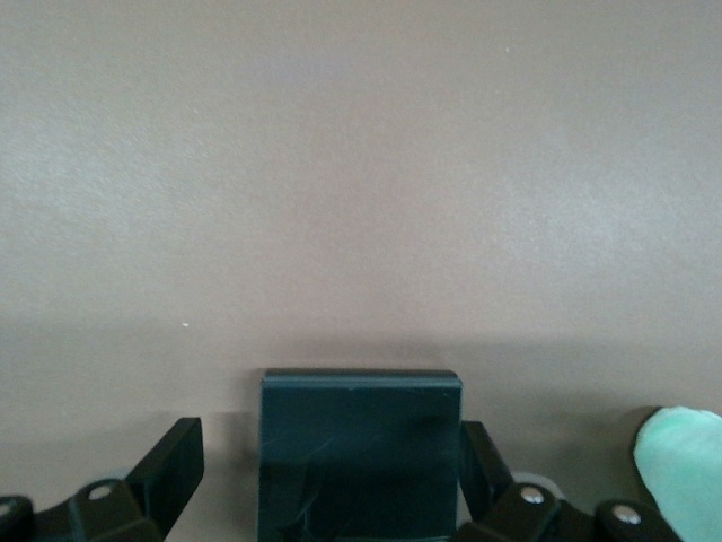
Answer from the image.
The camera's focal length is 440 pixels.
How far is the point at (x=694, y=498) from where the picture was taken?
(A) 23.8 cm (B) 15.1 cm
B
From the camera, how far is the black phone seen at (x=359, y=451)?
(A) 4.9 cm (B) 7.2 cm (C) 15.0 cm (D) 10.4 cm
C
Depth to the point at (x=646, y=248), please.
(A) 18.5 cm (B) 9.1 cm
A
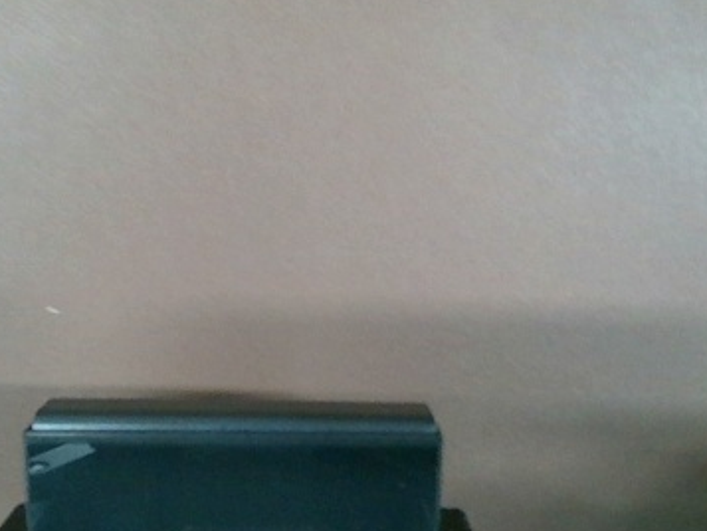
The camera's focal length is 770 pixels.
How far is the black phone seen at (x=232, y=476) from where the picture was taken?
(A) 20.9 cm (B) 13.0 cm (C) 53.8 cm (D) 33.5 cm
B
From the camera, how far is the point at (x=145, y=175)?
(A) 17.8 cm (B) 9.5 cm (C) 33.6 cm
A
Depth to the point at (x=26, y=278), please.
(A) 8.7 cm (B) 17.6 cm
B
